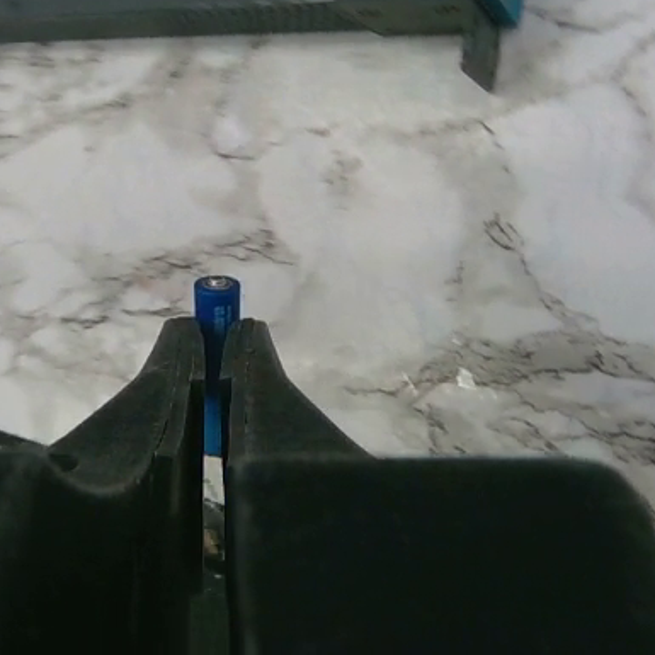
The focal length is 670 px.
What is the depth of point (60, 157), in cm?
32.3
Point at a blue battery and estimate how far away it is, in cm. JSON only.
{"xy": [216, 293], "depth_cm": 13.3}
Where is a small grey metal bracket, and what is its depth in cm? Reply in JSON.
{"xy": [480, 46], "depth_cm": 19.4}
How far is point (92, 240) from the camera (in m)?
0.315
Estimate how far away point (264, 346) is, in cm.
12.3
